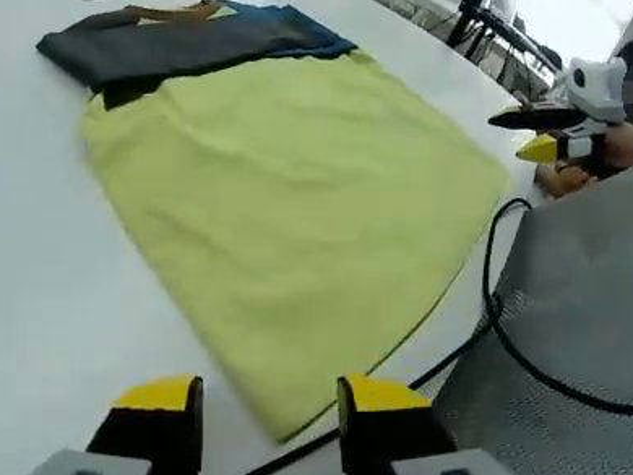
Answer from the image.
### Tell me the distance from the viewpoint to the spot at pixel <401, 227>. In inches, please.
8.9 inches

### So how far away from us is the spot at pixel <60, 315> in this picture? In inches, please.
4.5 inches

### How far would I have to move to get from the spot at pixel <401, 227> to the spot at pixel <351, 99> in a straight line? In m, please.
0.149 meters

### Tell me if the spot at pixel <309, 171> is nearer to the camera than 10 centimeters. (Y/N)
N

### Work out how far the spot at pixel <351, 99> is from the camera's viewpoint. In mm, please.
307 millimeters

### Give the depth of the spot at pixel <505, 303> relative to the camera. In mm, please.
233 millimeters

